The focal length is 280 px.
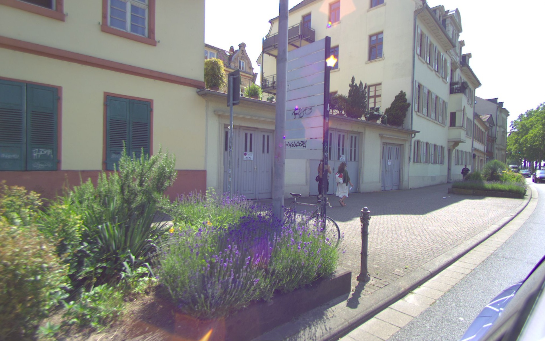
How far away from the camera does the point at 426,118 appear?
2028 centimetres

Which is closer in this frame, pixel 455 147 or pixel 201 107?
pixel 201 107

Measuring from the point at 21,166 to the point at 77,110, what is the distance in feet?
5.77

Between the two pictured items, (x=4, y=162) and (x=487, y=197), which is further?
(x=487, y=197)

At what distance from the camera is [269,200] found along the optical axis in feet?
36.4

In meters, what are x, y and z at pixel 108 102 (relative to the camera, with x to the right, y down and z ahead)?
(-4.40, -1.72, 7.72)

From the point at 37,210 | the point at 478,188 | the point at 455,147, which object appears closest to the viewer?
the point at 37,210

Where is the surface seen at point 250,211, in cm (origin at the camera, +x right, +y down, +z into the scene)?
(-57, 130, 860)

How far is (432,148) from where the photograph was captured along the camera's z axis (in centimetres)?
2141

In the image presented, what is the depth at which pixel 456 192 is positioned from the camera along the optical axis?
54.4 ft

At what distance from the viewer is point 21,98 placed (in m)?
6.52

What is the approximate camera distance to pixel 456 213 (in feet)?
29.5

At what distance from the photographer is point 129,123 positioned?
813cm

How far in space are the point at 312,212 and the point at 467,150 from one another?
31196mm

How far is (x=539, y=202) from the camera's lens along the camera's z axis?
42.6 feet

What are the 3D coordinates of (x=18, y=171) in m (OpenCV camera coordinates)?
(-5.79, 0.09, 6.51)

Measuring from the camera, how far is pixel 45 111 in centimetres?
682

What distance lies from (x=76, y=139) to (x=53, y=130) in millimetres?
518

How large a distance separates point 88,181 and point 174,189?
16.3 ft

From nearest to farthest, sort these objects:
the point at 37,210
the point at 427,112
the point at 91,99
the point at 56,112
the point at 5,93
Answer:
the point at 37,210 → the point at 5,93 → the point at 56,112 → the point at 91,99 → the point at 427,112

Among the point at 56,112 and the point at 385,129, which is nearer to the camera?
the point at 56,112

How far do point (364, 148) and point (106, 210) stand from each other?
1356 centimetres

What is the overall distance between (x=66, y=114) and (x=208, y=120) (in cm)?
390
